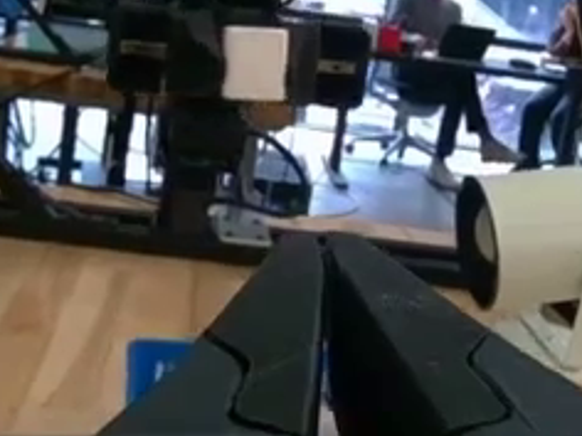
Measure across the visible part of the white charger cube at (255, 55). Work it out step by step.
Physical size ≈ 5.1 cm
Edges: (255, 28), (255, 99)
Size in pixels = 99 - 28 = 71 px
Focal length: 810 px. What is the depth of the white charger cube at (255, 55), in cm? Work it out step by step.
Distance from the camera = focal length * physical size / size in pixels = 810 * 5.1 / 71 = 58.2 cm
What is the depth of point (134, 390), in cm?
45.0
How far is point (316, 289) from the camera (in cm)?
8.6
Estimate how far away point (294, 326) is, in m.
0.077
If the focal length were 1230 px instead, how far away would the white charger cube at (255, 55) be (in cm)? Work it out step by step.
Distance from the camera = focal length * physical size / size in pixels = 1230 * 5.1 / 71 = 88.4 cm
